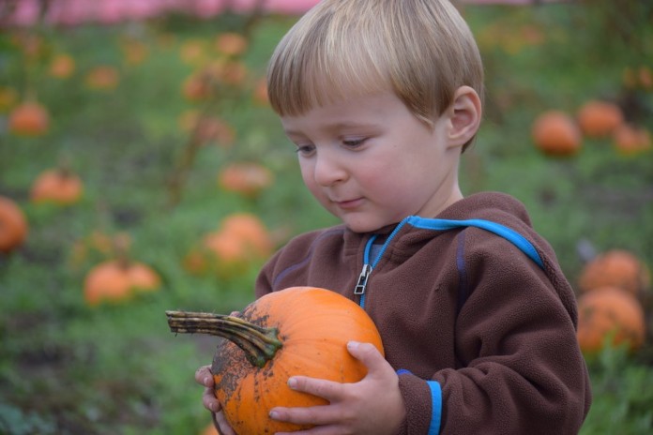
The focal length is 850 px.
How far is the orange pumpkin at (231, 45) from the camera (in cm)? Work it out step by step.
Edge pixels: (215, 44), (247, 44)
Physical size ~ 37.7 cm
Size in the image = 247 - 215 = 32 px
Distance from the camera = focal length * physical size / size in the image = 850 * 37.7 / 32 = 1001.4 cm
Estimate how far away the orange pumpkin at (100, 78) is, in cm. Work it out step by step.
Edge pixels: (85, 78), (118, 78)
Physical size ~ 37.9 cm
Size in the image = 118 - 85 = 33 px
Distance from the camera = focal length * physical size / size in the image = 850 * 37.9 / 33 = 976.2 cm
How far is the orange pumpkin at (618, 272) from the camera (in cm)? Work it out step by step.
Edge pixels: (579, 275), (649, 279)
Physical size ~ 34.9 cm
Size in the image = sqrt((649 - 579)**2 + (279 - 275)**2) = 70 px
Distance from the camera = focal length * physical size / size in the image = 850 * 34.9 / 70 = 423.8 cm
